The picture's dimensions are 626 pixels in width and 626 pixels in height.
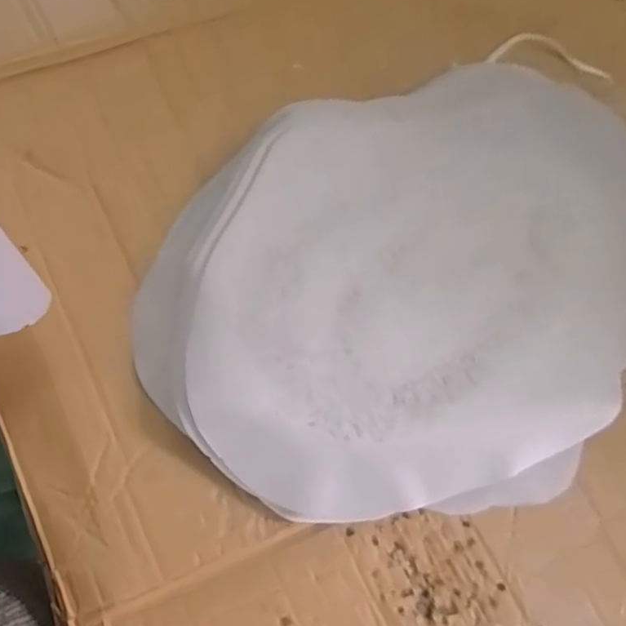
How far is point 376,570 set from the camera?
56.1 cm

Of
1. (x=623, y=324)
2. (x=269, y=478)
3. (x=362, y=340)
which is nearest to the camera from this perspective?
(x=269, y=478)

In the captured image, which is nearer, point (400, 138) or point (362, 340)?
point (362, 340)

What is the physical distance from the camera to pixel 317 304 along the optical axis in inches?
23.76

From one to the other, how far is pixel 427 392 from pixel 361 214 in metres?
0.18

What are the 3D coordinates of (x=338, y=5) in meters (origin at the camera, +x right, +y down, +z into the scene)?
(0.017, -0.348, 0.809)

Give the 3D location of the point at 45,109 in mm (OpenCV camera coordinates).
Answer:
(-287, -211, 666)

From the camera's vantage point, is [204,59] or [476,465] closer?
[476,465]

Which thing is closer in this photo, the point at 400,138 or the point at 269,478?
the point at 269,478

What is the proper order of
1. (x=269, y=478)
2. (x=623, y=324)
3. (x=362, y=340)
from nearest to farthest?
(x=269, y=478) < (x=362, y=340) < (x=623, y=324)

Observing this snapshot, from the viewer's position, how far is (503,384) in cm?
61.6

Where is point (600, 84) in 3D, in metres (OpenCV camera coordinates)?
(0.323, -0.259, 0.877)

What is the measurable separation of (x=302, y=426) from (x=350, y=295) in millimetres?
135

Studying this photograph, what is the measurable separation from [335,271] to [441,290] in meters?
0.10

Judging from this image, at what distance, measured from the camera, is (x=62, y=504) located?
1.685 feet

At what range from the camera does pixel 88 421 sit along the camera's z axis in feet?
1.79

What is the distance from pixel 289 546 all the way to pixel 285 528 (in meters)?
0.02

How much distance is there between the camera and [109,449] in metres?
0.54

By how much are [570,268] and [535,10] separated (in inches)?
15.12

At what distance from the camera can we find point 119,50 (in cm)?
71.3

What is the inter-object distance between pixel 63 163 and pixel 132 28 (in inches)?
7.20

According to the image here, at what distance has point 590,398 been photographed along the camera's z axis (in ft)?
2.08

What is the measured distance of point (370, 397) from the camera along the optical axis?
576mm
